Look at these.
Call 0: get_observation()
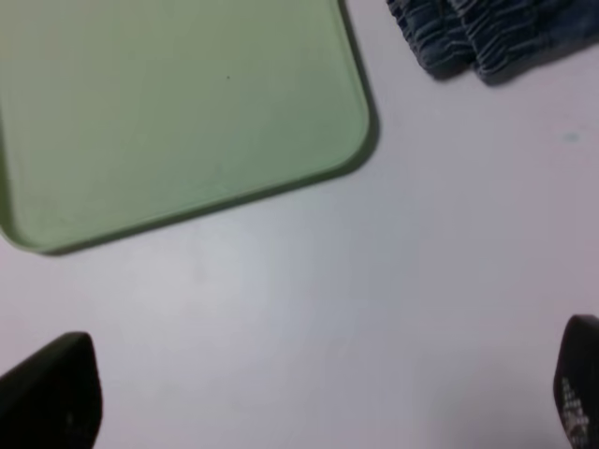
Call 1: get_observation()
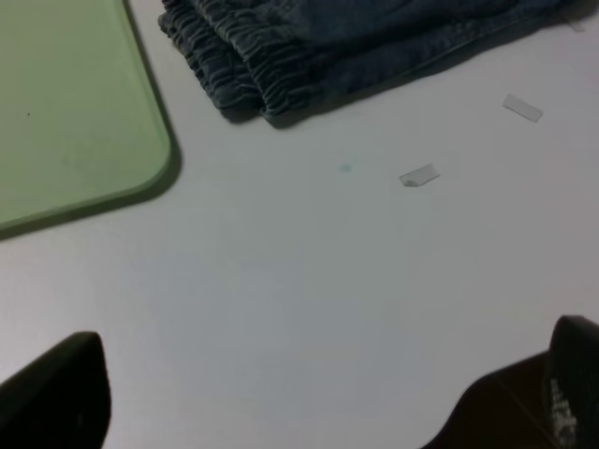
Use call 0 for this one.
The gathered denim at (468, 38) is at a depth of 31.2cm.
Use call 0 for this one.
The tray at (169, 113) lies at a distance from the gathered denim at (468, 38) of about 19.1cm.
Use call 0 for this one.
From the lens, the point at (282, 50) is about 36.6cm away.
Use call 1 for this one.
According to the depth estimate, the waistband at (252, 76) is 35.6cm from the camera.
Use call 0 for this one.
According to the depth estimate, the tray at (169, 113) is 37.7cm from the camera.
